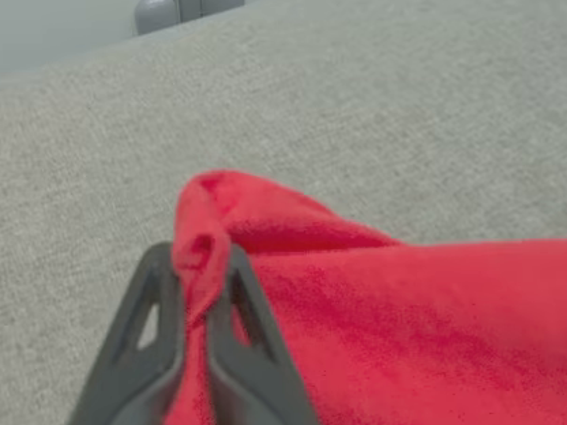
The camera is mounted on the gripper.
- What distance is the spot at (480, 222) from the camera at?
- About 207 mm.
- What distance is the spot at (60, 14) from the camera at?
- About 557 mm.
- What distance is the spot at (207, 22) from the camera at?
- About 313 mm.
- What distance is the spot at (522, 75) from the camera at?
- About 262 mm.
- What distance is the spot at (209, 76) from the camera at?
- About 274 mm.
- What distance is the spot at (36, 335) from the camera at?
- About 176 mm.
